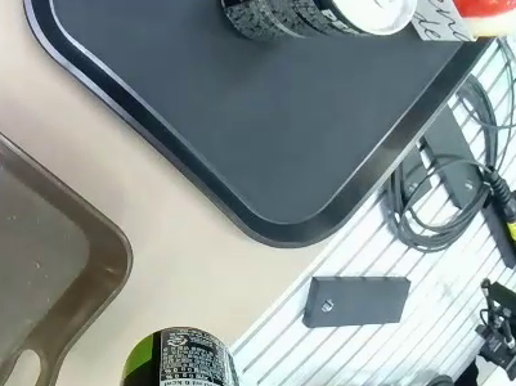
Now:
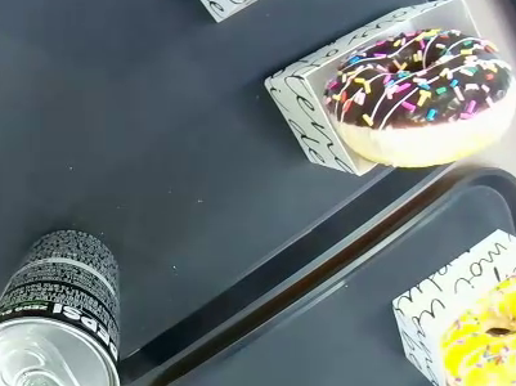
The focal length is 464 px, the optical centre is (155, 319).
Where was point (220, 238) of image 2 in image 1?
out of view
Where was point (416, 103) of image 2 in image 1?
out of view
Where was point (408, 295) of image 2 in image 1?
out of view
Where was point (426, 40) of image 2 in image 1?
out of view
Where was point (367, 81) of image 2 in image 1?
out of view
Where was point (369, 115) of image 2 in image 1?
out of view
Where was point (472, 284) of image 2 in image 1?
out of view
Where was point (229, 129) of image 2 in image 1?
out of view
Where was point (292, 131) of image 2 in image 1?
out of view
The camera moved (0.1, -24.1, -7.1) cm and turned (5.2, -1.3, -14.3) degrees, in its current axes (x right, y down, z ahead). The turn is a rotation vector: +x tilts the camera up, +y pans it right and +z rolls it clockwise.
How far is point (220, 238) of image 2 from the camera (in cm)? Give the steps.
In image 1: out of view, so can't triangulate
Depth ~ 24.7 cm
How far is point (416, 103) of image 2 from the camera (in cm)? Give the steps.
In image 1: out of view, so can't triangulate
Depth ~ 14.3 cm
